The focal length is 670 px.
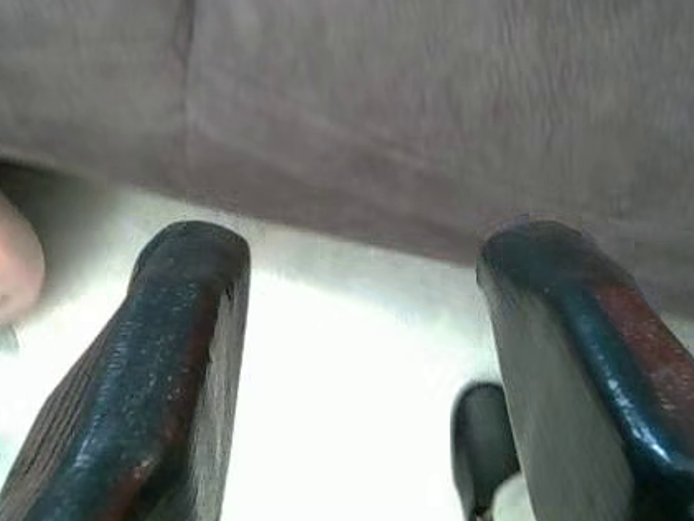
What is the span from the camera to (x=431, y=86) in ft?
0.83

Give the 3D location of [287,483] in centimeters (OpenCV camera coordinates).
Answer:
(-5.6, 21.0, 64.5)

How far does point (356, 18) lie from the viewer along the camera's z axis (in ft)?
0.83

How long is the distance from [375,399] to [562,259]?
57.9 cm

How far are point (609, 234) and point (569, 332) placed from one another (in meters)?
0.22

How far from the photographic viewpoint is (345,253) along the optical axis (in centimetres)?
67.1

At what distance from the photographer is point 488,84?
0.25 meters

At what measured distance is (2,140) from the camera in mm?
381

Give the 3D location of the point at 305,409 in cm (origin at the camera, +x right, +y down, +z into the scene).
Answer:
(-4.0, 14.2, 65.2)

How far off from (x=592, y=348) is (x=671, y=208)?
8.41 inches

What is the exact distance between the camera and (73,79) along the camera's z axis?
11.99 inches

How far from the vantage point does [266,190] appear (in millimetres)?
334

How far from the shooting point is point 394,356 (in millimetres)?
650

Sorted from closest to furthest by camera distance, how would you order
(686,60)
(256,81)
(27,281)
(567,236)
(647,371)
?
(647,371) < (567,236) < (686,60) < (256,81) < (27,281)

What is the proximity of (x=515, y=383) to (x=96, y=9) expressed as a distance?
265mm

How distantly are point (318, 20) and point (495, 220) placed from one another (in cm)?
11.1

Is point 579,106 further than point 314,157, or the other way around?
point 314,157

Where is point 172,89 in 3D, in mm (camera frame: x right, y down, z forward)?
(-79, -77, 295)

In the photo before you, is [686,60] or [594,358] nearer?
[594,358]

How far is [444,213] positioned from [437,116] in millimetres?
52

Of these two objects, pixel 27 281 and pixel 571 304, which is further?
pixel 27 281

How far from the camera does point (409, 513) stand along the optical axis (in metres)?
0.63

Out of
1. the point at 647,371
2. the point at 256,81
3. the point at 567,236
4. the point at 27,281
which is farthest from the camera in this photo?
the point at 27,281
